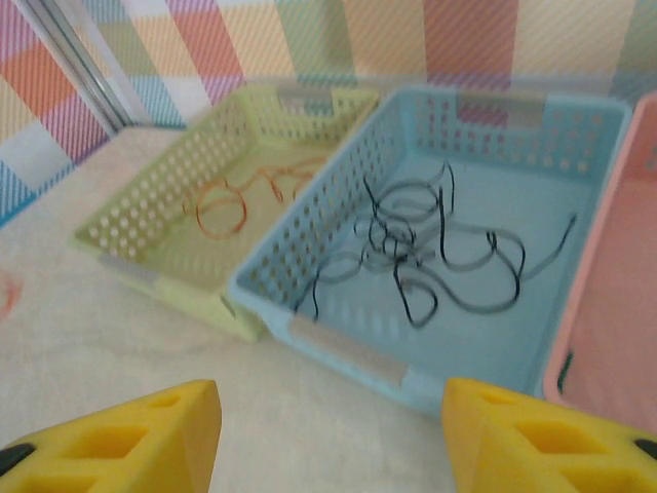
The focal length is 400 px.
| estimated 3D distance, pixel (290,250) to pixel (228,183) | 22.1 cm |
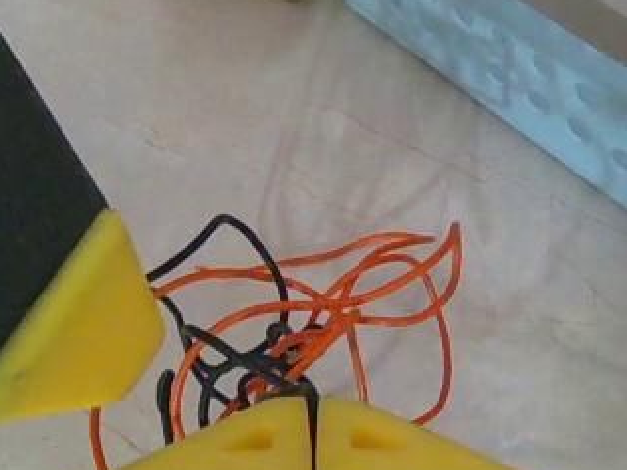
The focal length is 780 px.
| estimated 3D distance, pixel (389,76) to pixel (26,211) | 17.8 cm |
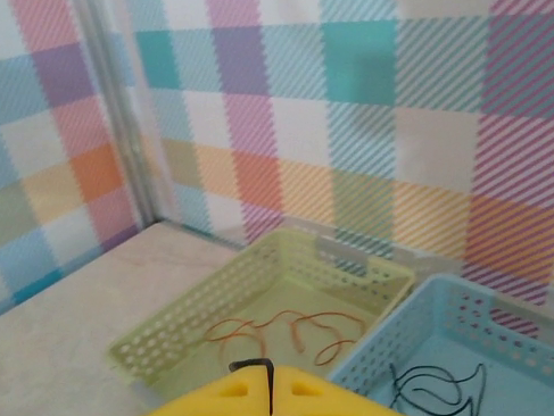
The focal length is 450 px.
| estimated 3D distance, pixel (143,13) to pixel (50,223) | 37.9 cm |
